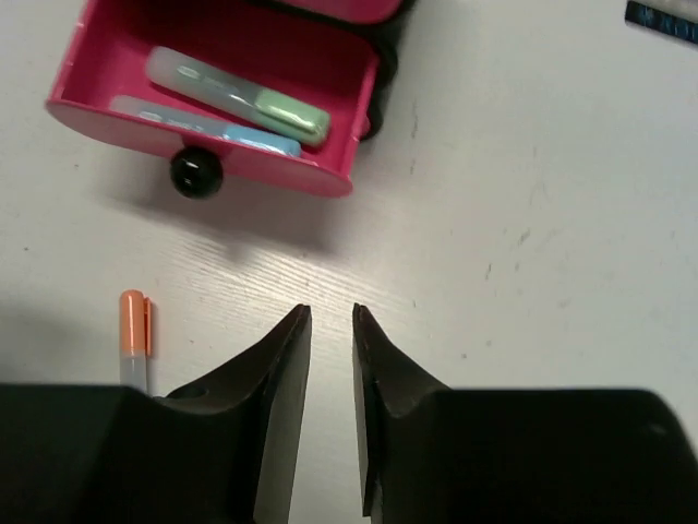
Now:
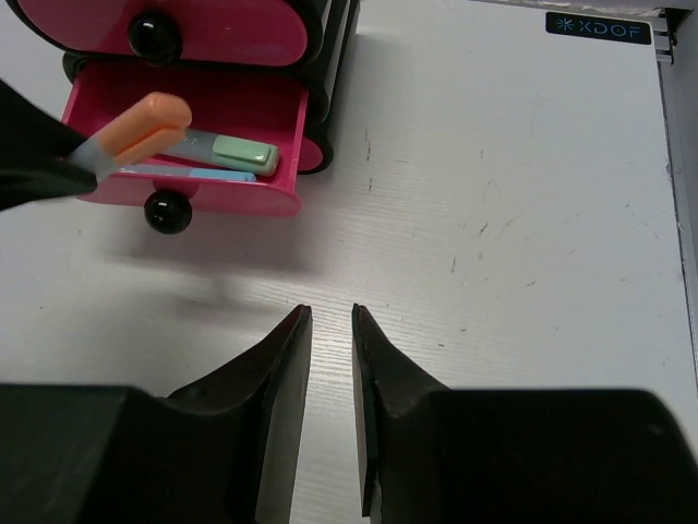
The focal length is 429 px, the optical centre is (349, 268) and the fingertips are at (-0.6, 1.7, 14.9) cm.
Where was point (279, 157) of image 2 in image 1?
[330, 127]
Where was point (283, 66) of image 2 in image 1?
[361, 23]
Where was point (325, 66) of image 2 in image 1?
[399, 27]
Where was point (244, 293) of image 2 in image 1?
[261, 267]
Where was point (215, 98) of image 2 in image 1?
[263, 41]
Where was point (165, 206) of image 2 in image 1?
[195, 169]
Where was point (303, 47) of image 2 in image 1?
[390, 7]
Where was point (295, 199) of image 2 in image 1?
[347, 184]
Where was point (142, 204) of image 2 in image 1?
[166, 159]
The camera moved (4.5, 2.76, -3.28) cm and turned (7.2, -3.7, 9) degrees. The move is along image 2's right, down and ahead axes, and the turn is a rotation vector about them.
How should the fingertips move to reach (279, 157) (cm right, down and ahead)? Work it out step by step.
Match in image 1: (330, 127)
Lens distortion: small
Corrected for the turn = (330, 127) rotated by (-7.2, 3.7, -9) degrees = (341, 187)
Disparity in x = 341 - 279 = 62 px
Pixels from centre = 341 - 349 = -8 px
Depth = (focal length · move right - pixels from centre · move ahead) / disparity = (429 · 4.5 - (-8) · (-3.28)) / 62 = (1930.5 - 26.24) / 62 = 1904.26 / 62 = 30.7 cm
Right of the camera = (x - centre x) · depth / focal length = (279 - 349) · 30.7 / 429 = -5.0 cm
Down from the camera = (y - centre y) · depth / focal length = (157 - 268) · 30.7 / 429 = -7.9 cm
From the fingertips = (right, down, depth) - fingertips = (-5.0, -7.9, 30.7) - (-0.6, 1.7, 14.9) = (-4.4, -9.6, 15.8) cm
Is that point where the fingertips would close? no
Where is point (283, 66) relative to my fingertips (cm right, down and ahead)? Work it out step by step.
Match in image 1: (361, 23)
Lens distortion: small
Corrected for the turn = (361, 23) rotated by (-7.2, 3.7, -9) degrees = (355, 89)
Disparity in x = 355 - 283 = 72 px
Pixels from centre = 355 - 349 = 6 px
Depth = (focal length · move right - pixels from centre · move ahead) / disparity = (429 · 4.5 - 6 · (-3.28)) / 72 = (1930.5 - (-19.68)) / 72 = 1950.18 / 72 = 27.1 cm
Right of the camera = (x - centre x) · depth / focal length = (283 - 349) · 27.1 / 429 = -4.2 cm
Down from the camera = (y - centre y) · depth / focal length = (66 - 268) · 27.1 / 429 = -12.8 cm
From the fingertips = (right, down, depth) - fingertips = (-4.2, -12.8, 27.1) - (-0.6, 1.7, 14.9) = (-3.6, -14.5, 12.2) cm
Is that point where the fingertips would close? no
